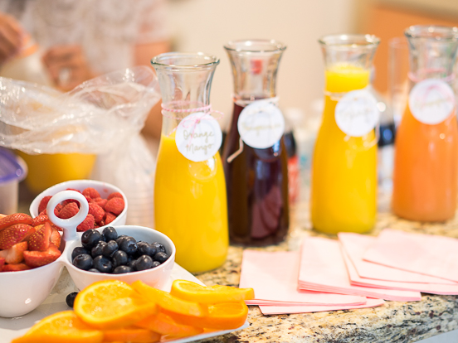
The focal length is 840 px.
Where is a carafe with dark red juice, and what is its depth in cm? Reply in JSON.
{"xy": [255, 147], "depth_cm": 100.3}
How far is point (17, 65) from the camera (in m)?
1.21
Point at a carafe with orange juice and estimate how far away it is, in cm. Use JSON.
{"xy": [190, 163], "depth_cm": 94.3}
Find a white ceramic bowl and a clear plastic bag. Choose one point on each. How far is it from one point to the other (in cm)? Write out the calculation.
White ceramic bowl: at (129, 277), depth ≈ 82.5 cm
Clear plastic bag: at (80, 126), depth ≈ 102.3 cm
Offset across the image ≈ 19.1 cm
Depth offset = 102.3 − 82.5 = 19.8 cm
Distance = √(offset across the image² + depth offset²) = √(19.1² + 19.8²) = 27.5 cm
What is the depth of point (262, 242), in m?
1.06
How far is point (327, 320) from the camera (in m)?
0.89
